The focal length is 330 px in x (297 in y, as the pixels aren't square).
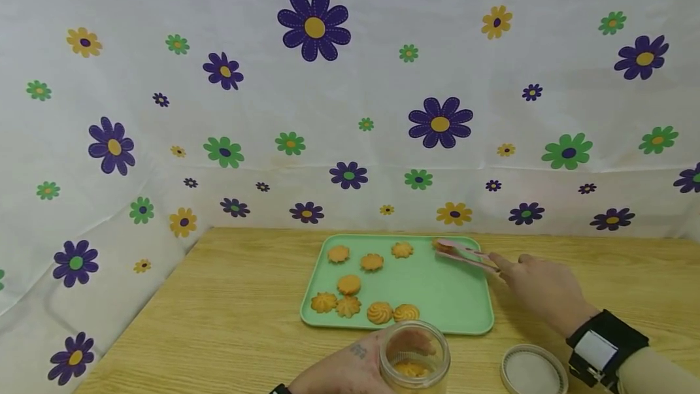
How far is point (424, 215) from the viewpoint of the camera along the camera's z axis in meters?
0.65

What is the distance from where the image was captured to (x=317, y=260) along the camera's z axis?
646mm

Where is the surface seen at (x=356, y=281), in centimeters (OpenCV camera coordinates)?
(1.2, 16.6, 58.7)

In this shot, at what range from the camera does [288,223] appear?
0.74 metres

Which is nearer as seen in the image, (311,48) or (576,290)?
(576,290)

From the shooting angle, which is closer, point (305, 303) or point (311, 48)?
point (311, 48)

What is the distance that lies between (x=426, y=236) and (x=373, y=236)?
0.11 m

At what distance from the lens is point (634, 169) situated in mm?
497

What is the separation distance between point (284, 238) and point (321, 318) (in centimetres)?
25.1

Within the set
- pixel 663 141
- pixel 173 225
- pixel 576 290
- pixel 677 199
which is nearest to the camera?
pixel 576 290

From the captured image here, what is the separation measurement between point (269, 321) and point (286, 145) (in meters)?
0.33

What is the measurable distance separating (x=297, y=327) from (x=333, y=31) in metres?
0.49

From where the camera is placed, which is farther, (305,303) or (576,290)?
(305,303)

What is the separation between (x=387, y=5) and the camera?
1.404ft

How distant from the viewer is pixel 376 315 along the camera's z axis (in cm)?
52.1

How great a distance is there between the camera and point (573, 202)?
562 mm

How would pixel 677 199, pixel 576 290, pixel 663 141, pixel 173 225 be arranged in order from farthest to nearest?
pixel 173 225, pixel 677 199, pixel 663 141, pixel 576 290

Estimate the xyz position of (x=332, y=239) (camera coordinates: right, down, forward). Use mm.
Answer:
(-34, 95, 681)

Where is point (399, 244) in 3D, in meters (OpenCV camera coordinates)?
(0.098, 0.104, 0.650)

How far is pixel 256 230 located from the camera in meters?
0.76

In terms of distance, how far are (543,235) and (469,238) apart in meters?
0.15

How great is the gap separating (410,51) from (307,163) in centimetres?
27.8

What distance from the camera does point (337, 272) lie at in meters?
0.61
